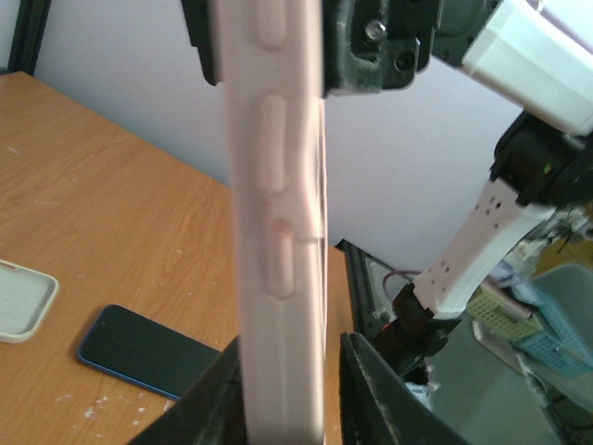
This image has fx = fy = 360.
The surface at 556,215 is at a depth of 37 cm.
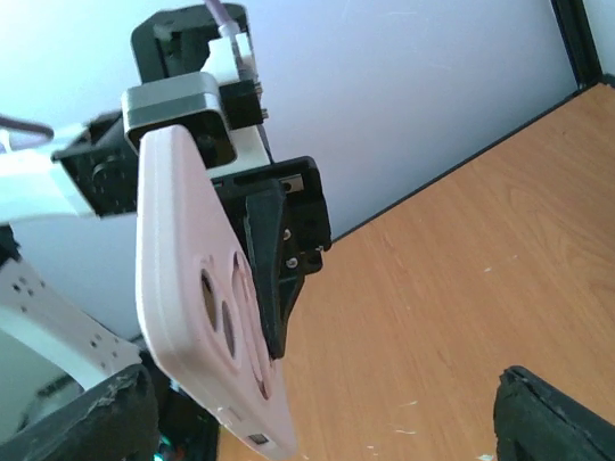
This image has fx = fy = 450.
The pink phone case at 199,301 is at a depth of 11 cm.
